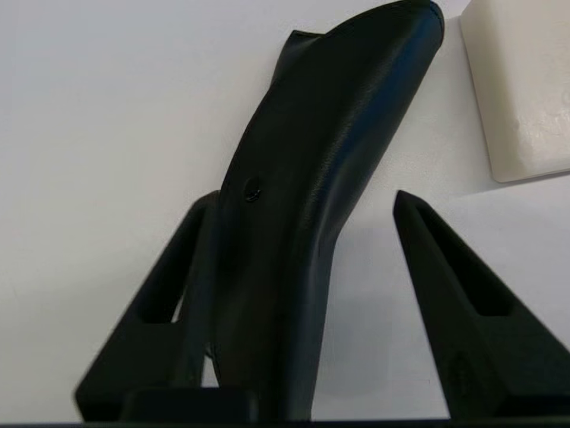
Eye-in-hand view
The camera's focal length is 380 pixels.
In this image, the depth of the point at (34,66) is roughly 202mm.
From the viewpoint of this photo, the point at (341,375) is 187mm away.
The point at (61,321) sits 195mm from the camera.
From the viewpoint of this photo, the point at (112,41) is 200mm away.
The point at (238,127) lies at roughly 195mm from the camera.
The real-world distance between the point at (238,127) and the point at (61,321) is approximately 135mm.
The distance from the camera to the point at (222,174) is 195mm.
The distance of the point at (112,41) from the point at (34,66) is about 44mm.
